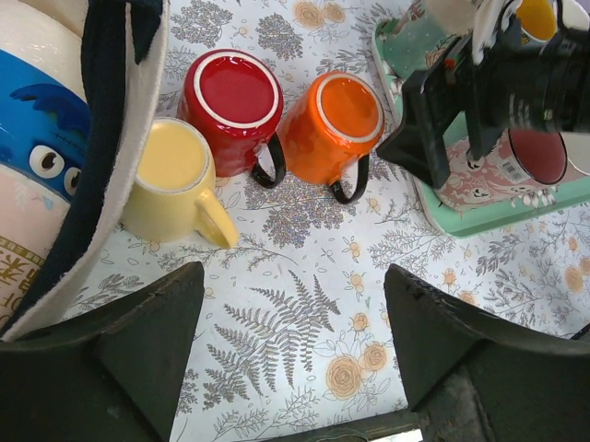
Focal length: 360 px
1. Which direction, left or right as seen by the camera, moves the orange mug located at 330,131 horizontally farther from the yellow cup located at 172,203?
right
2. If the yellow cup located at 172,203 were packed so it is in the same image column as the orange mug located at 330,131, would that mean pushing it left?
no
